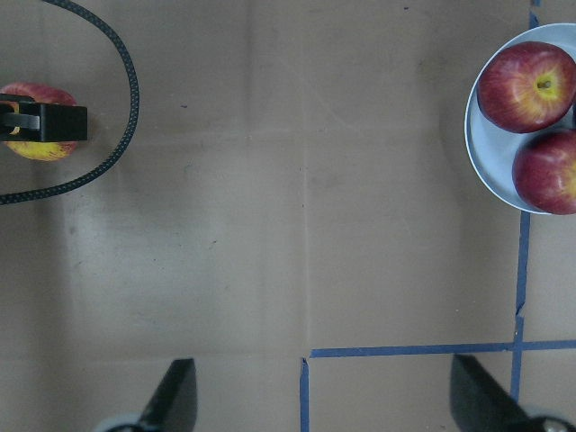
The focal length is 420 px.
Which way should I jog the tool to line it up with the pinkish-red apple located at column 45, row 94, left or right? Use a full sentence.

Compared with the jaws, the pinkish-red apple located at column 45, row 94 is off to the left.

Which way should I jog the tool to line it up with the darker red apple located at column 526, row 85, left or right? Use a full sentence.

Compared with the jaws, the darker red apple located at column 526, row 85 is off to the right.

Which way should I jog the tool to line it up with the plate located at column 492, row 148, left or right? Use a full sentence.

Compared with the jaws, the plate located at column 492, row 148 is off to the right.

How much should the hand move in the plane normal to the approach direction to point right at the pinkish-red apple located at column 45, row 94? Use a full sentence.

The alignment correction needed for the pinkish-red apple located at column 45, row 94 in the gripper's own frame is 23 cm left and 14 cm up.

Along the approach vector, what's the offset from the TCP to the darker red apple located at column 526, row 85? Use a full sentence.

The darker red apple located at column 526, row 85 lies ahead of the gripper tips, along the gripper axis, by 21 cm.

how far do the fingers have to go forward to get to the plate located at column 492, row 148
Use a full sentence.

The fingertips would come level with the plate located at column 492, row 148 after a forward move of 27 cm.

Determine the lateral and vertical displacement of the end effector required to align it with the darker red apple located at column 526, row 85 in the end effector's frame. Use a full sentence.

To line the gripper up with the darker red apple located at column 526, row 85 in its own frame, it should move 18 cm right and 15 cm up.

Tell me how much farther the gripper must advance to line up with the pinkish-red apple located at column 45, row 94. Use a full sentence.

Projected onto the approach axis, the distance from the fingertips to the pinkish-red apple located at column 45, row 94 comes to 21 cm.

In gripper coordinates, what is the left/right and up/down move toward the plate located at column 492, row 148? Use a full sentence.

The sideways and vertical offset from the gripper's axis to the plate located at column 492, row 148 is 19 cm right and 10 cm up.

